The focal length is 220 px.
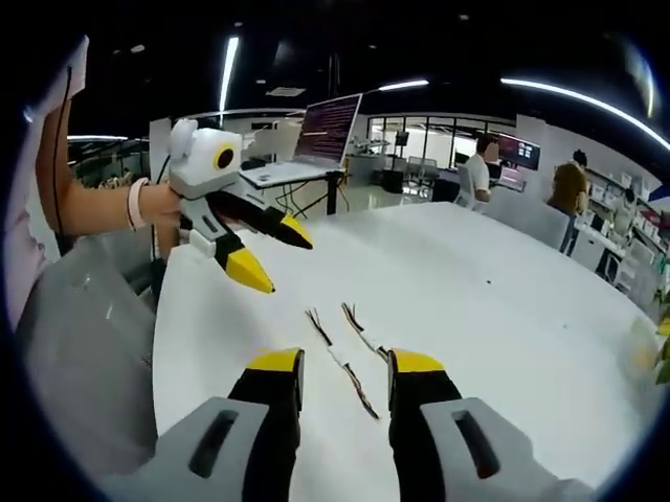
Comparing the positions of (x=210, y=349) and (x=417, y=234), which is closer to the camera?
(x=210, y=349)

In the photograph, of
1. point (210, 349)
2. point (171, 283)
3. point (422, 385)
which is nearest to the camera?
point (422, 385)

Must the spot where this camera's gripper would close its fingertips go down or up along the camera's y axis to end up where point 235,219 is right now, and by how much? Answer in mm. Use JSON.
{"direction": "up", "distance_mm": 99}

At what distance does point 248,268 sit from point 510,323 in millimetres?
409

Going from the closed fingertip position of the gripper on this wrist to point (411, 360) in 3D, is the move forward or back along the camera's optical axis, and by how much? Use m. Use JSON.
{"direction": "back", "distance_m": 0.035}

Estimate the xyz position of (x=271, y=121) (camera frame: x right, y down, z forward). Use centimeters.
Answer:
(-190.6, -368.6, 504.9)

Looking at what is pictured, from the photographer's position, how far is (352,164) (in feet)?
16.51

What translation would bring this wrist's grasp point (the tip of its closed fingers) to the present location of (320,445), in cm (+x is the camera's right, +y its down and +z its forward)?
(-3.0, 12.2, 2.3)

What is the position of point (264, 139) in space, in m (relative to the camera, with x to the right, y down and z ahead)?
(-1.963, -2.979, 4.852)

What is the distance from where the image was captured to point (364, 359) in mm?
249

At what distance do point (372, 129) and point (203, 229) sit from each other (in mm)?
7050

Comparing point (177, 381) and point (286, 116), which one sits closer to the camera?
point (177, 381)

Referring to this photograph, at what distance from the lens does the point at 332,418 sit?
0.584ft

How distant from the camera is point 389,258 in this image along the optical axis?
479mm

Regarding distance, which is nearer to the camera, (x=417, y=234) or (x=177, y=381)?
(x=177, y=381)

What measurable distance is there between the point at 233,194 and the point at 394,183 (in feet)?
16.73

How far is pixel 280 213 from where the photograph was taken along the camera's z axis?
23.8 centimetres

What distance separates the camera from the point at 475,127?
438.5cm

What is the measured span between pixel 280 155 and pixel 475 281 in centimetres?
563.4

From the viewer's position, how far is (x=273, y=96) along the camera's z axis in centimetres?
447.6

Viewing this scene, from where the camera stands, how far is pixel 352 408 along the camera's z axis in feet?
0.62

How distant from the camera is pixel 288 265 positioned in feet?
1.43

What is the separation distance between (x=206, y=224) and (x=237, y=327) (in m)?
0.16

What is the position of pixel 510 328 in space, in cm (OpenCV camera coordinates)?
(28.5, 12.3, 27.9)

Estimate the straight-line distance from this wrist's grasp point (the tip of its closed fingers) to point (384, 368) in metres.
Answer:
0.14

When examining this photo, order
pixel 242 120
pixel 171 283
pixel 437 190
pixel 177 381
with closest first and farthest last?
pixel 177 381 < pixel 171 283 < pixel 437 190 < pixel 242 120

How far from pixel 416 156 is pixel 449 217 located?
5.67 m
